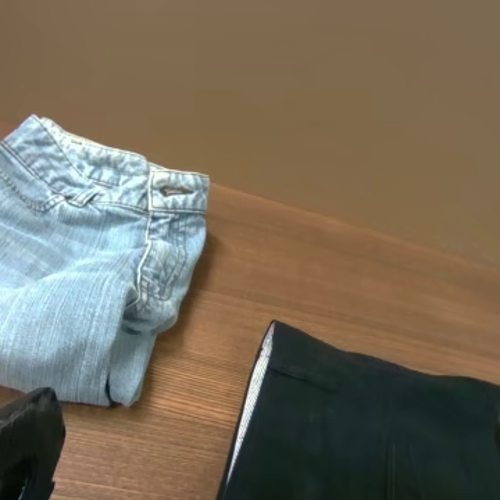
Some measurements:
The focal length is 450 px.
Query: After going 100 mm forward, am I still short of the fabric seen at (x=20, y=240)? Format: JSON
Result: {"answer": true}
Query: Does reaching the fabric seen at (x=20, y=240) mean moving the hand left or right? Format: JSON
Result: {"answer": "left"}
